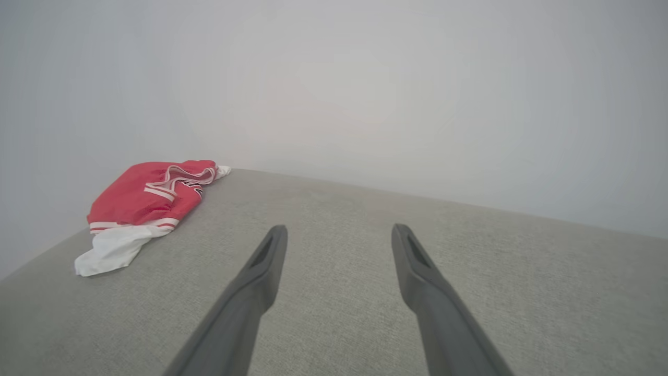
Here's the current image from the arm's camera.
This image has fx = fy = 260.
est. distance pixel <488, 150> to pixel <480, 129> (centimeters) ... 4.3
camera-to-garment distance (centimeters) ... 39.9
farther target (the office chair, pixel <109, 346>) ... not visible
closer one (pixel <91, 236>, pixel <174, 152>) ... pixel <91, 236>
